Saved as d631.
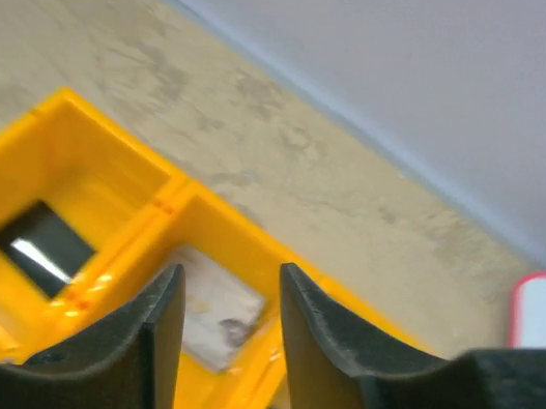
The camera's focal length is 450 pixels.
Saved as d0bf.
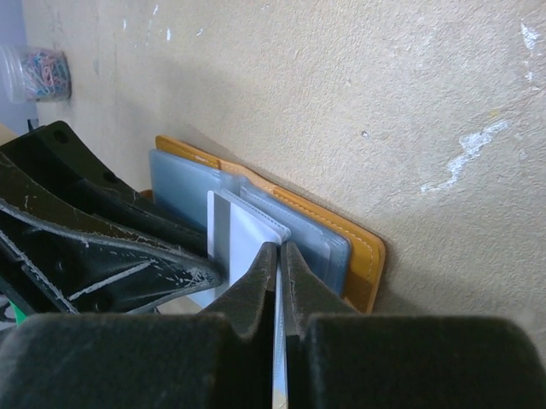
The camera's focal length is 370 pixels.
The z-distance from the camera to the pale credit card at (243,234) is 16.7 cm.
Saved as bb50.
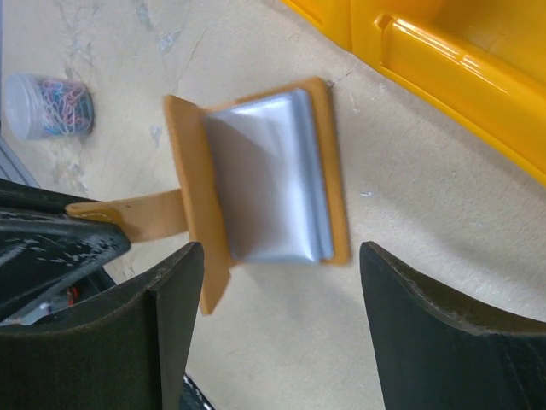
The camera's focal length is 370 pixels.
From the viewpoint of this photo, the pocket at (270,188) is 21.5 cm away.
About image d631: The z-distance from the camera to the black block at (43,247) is 33.8 cm.
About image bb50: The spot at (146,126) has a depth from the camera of 31.0 cm.
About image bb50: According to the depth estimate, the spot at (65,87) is 34.9 cm from the camera.
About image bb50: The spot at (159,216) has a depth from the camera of 16.3 cm.
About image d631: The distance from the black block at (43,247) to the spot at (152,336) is 29.8 cm.
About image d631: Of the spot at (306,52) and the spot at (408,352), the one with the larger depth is the spot at (306,52).
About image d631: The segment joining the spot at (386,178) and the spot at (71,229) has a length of 34.1 cm.
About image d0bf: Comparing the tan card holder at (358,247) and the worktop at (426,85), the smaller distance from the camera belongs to the worktop.
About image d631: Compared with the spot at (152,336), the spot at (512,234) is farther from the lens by 47.4 cm.
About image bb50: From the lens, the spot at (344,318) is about 21.6 cm away.
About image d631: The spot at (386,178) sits 52.4 cm from the camera.
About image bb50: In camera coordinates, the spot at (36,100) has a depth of 33.1 cm.
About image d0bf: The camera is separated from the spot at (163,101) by 24.3 cm.
